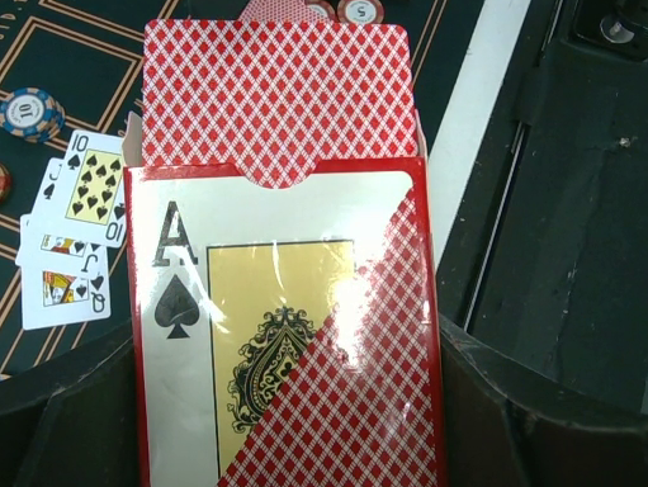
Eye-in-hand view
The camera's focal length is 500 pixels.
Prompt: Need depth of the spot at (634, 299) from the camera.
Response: Approx. 37.9 cm

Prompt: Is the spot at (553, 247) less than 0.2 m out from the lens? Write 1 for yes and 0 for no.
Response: 0

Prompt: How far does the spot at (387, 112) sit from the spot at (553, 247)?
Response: Approx. 31.7 cm

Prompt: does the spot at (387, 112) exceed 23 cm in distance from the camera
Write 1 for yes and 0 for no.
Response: 0

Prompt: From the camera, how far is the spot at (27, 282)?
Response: Approx. 36.0 cm

